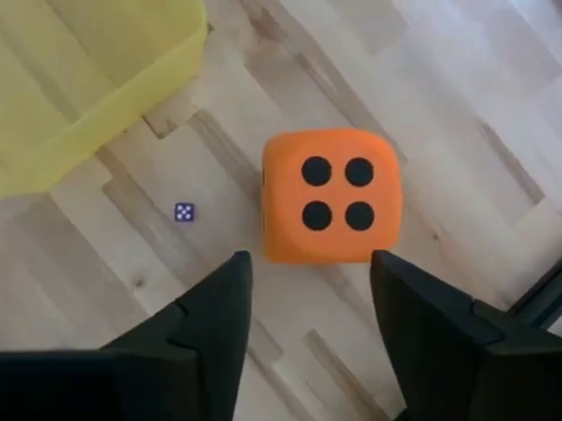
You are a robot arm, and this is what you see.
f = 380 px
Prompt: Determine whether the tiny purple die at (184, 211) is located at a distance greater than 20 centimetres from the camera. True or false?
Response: true

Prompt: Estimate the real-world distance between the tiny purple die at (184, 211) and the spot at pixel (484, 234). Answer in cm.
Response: 24 centimetres

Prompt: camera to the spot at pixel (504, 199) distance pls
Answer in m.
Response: 0.32 metres

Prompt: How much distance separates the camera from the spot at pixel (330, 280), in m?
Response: 0.30 metres

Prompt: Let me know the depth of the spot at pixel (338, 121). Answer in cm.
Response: 31 centimetres

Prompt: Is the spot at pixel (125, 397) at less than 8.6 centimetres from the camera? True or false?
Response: true

